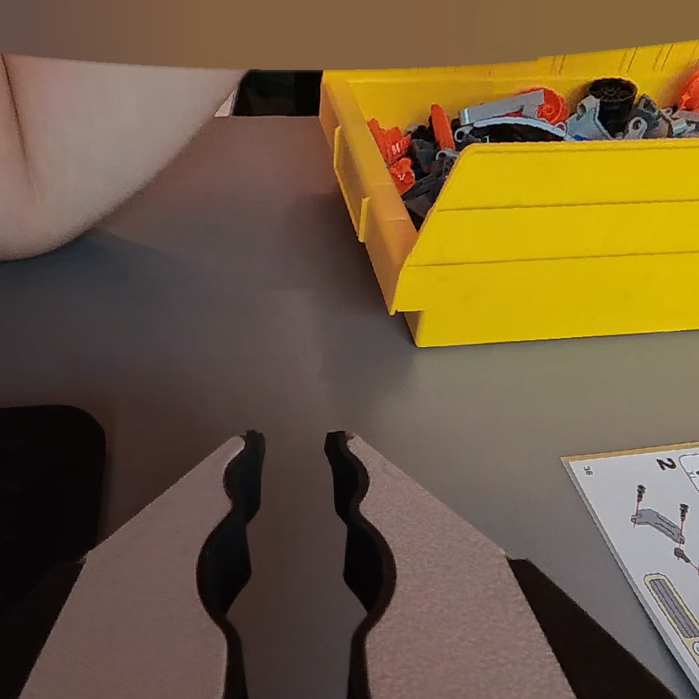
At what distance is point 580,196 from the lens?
26.9cm

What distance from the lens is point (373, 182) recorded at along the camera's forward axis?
330mm

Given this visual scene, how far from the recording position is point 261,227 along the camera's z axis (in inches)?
15.46

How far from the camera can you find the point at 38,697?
6.4cm

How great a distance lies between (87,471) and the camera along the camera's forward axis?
22.6cm

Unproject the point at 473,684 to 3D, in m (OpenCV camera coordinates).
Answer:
(0.015, 0.040, 0.069)

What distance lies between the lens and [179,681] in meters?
0.067

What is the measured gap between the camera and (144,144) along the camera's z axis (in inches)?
12.21

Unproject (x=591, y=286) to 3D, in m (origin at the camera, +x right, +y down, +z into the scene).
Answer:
(0.110, -0.024, 0.309)

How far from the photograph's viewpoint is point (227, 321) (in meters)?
0.323

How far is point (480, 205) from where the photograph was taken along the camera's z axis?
0.861ft

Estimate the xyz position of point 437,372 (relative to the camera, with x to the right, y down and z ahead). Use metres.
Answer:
(0.041, 0.014, 0.307)
